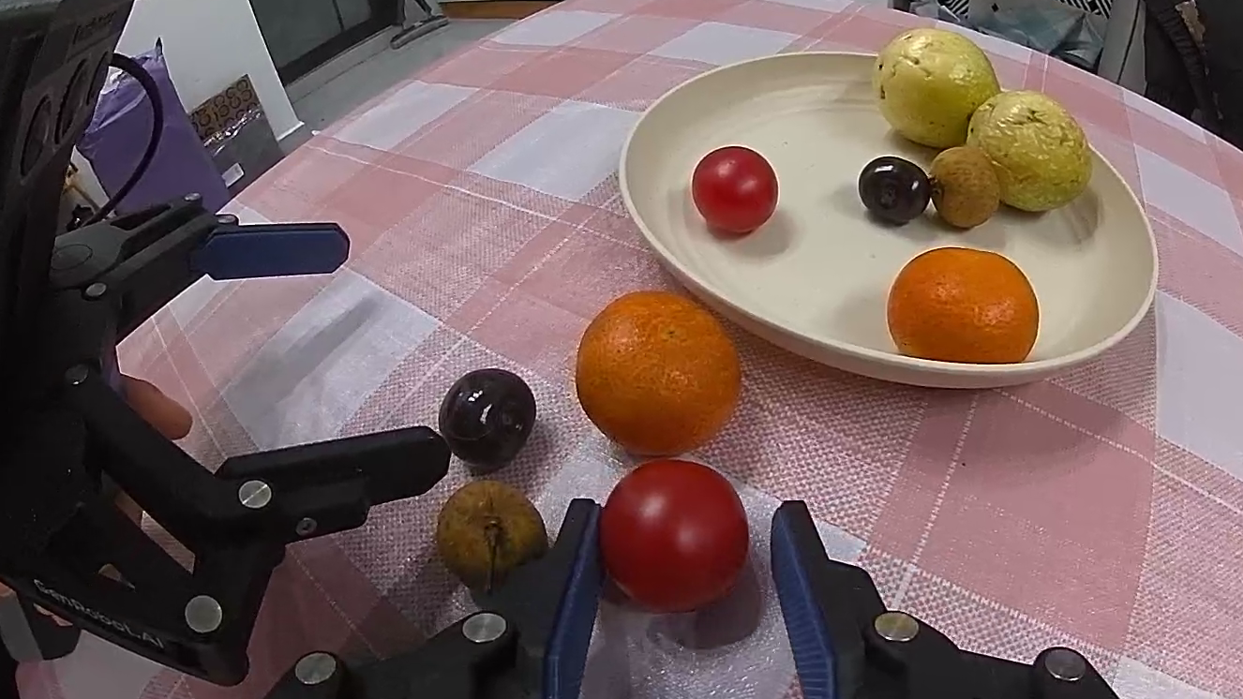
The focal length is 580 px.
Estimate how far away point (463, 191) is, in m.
0.235
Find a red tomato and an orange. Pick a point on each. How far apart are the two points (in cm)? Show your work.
Red tomato: at (672, 532), depth ≈ 10.6 cm
Orange: at (657, 367), depth ≈ 12.5 cm
Difference in the image plane ≈ 3.2 cm
Depth difference = 12.5 - 10.6 = 1.9 cm
Distance = sqrt(difference in the image plane^2 + depth difference^2) = sqrt(3.2^2 + 1.9^2) = 3.7 cm
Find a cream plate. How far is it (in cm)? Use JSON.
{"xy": [808, 283], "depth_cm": 17.6}
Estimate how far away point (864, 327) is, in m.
0.164
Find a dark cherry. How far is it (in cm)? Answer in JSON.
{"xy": [485, 423], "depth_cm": 13.5}
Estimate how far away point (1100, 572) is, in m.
0.113
